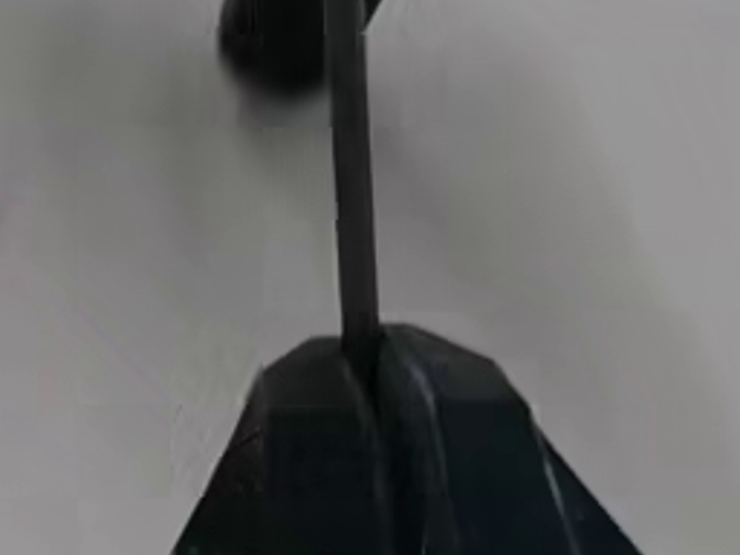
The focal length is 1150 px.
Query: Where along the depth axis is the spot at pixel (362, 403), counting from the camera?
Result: 3.1 in.
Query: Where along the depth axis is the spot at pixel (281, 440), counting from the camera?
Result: 2.9 in.
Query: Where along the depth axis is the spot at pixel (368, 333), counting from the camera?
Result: 3.7 in.
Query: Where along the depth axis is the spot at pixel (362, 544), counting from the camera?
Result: 2.6 in.
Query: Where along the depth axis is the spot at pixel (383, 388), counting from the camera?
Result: 3.3 in.
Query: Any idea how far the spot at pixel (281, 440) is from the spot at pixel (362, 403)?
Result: 0.3 in.
